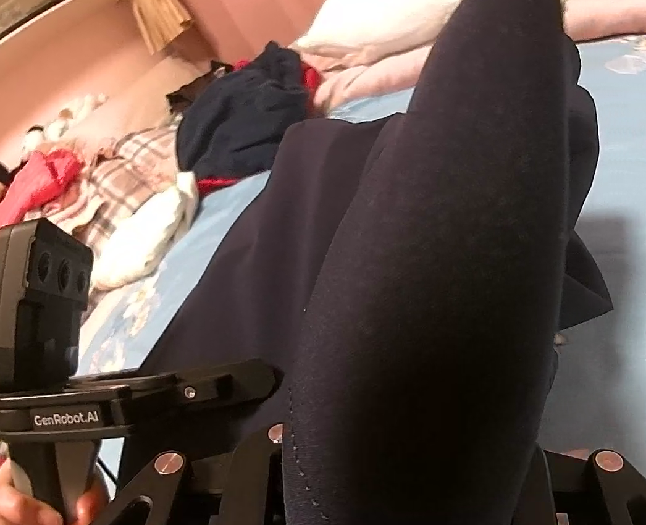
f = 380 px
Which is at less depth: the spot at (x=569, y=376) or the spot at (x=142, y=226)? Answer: The spot at (x=569, y=376).
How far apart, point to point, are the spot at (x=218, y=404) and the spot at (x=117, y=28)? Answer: About 193.9cm.
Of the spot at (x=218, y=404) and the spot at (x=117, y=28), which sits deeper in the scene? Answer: The spot at (x=117, y=28).
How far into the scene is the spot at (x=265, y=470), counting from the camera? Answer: About 7.0cm.
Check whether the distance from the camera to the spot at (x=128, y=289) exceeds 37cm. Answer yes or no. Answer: Yes.
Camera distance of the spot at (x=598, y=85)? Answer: About 30.6cm.
